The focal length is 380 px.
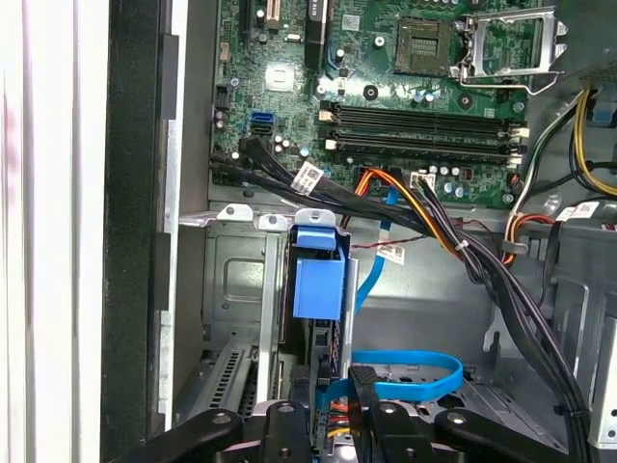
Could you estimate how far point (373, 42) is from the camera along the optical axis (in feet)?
0.968

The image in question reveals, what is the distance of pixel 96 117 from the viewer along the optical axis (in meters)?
0.144

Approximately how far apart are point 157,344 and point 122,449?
0.045 m

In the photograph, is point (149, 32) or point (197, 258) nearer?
point (149, 32)

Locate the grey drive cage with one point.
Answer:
(236, 280)

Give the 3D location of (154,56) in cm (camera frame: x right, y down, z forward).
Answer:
(-5.7, -6.7, 14.1)

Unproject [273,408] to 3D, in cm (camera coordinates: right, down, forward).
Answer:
(-1.0, 5.0, 11.1)

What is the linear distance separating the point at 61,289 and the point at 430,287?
318 mm

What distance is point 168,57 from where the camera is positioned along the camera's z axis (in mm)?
146

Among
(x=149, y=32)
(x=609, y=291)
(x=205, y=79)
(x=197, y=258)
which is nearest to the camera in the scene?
(x=149, y=32)

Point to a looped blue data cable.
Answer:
[424,391]

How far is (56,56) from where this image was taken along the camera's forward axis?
30.7cm

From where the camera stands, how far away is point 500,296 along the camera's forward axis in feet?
0.767

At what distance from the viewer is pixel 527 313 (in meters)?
0.233

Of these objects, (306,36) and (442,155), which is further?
(442,155)

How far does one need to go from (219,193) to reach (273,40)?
4.92 inches

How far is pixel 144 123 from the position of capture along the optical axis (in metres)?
0.143

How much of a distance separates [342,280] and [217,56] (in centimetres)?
21.6

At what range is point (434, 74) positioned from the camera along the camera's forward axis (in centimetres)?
29.6
